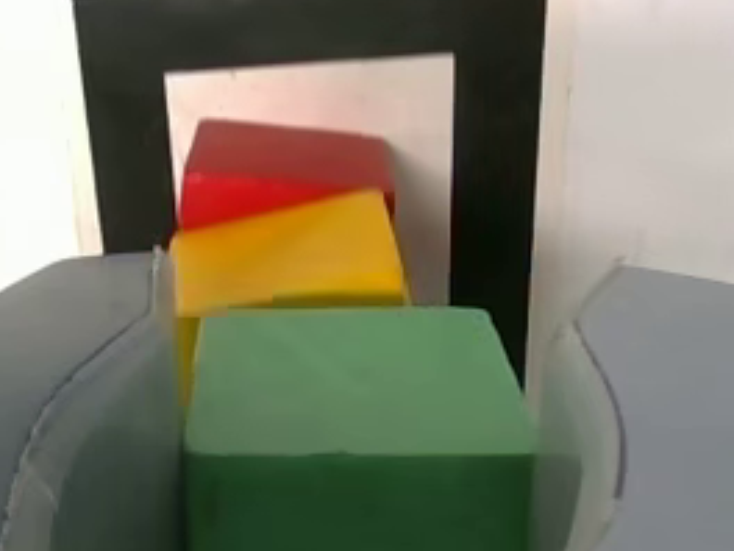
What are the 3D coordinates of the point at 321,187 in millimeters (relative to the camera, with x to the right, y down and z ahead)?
(-9, -16, 205)

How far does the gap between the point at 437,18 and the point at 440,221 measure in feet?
0.15

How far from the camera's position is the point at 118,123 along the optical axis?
0.24 metres

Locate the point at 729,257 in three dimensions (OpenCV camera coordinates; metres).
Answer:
(0.080, -0.003, 0.261)

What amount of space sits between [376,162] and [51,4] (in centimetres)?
7.6

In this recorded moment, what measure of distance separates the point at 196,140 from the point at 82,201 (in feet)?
0.12

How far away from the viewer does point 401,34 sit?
0.775 feet

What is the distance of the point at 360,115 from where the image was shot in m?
0.24

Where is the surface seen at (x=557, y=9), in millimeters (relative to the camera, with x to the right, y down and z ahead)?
(38, -54, 237)

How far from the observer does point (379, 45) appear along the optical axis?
237 mm

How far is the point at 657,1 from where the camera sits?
23.8 centimetres

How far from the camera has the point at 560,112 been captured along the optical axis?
24.5 cm

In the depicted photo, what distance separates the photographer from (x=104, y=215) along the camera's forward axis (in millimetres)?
246

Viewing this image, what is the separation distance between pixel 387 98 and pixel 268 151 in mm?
34

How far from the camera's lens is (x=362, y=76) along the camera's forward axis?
23.9 centimetres

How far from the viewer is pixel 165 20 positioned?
231mm

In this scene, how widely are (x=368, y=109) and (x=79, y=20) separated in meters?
0.07
